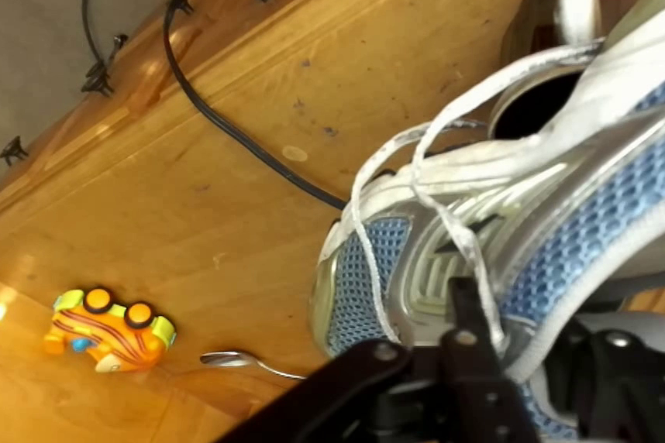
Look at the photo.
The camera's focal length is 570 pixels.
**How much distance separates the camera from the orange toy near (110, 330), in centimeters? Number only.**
59.4

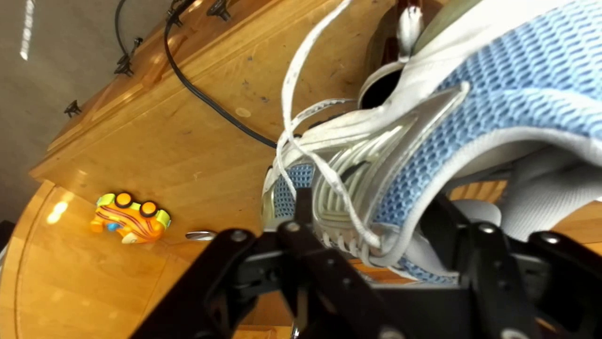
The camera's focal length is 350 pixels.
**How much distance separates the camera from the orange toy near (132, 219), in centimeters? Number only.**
59.5

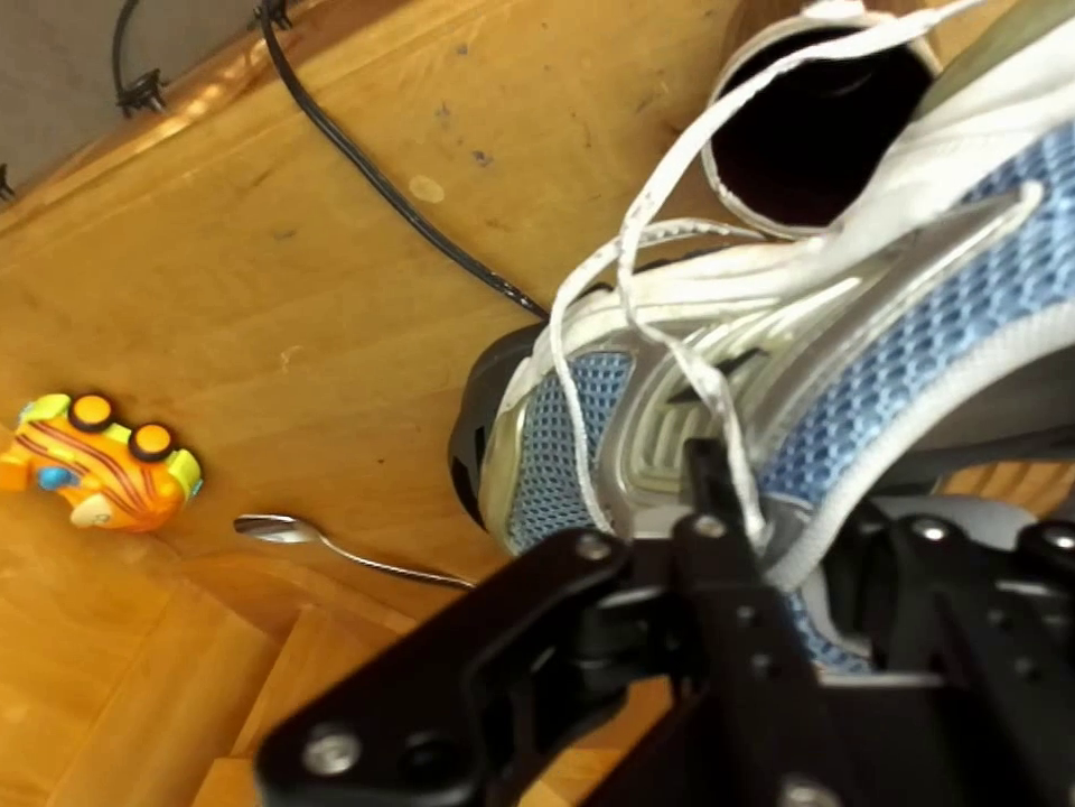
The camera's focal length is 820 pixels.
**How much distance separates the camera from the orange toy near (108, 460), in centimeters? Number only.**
57.3

